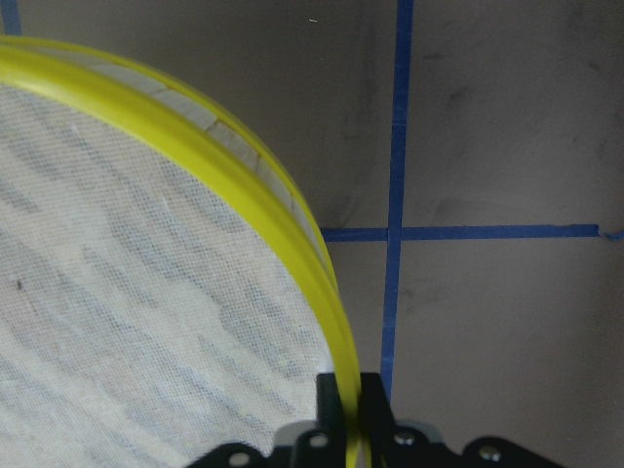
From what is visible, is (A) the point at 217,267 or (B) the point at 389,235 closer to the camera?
(A) the point at 217,267

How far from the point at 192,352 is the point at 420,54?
8.98 inches

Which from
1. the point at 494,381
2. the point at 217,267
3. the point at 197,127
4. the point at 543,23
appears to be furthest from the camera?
the point at 494,381

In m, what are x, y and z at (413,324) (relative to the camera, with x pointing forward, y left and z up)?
(0.349, -0.074, -0.072)

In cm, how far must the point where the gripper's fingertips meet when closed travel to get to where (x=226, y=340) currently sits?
5.1

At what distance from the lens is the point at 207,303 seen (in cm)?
16.8

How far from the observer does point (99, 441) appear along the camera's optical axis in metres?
0.201

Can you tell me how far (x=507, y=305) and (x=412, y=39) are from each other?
0.685ft

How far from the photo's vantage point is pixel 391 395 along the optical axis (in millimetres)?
368

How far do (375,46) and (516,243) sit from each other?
174 mm

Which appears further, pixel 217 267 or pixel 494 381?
pixel 494 381

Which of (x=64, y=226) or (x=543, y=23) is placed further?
(x=543, y=23)

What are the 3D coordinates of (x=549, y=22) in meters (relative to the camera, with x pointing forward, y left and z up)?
(0.289, -0.149, 0.134)

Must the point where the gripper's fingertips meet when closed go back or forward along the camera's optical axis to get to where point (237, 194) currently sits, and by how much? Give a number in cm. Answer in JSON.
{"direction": "back", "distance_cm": 5.5}

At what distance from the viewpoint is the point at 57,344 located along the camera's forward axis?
7.55 inches

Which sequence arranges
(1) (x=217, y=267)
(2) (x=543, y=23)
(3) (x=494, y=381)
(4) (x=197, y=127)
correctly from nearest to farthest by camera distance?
(4) (x=197, y=127)
(1) (x=217, y=267)
(2) (x=543, y=23)
(3) (x=494, y=381)

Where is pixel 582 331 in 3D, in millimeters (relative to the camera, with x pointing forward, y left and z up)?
(360, -212, -81)

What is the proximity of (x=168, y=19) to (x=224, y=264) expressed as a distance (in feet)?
0.643

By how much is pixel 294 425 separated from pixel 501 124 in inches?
10.15

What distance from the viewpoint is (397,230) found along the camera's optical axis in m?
0.325

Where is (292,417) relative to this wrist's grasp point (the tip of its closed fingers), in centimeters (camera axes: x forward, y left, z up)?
(2.3, 2.1, -1.6)

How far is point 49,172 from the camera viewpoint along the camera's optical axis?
0.516 feet

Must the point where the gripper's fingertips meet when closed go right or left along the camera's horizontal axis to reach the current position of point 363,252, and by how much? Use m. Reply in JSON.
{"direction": "right", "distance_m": 0.022}

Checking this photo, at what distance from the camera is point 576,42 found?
0.963 feet

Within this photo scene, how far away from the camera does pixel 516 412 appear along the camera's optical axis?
0.380 metres

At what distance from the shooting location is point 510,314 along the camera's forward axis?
35.1 cm

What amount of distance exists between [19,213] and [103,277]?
3.9 centimetres
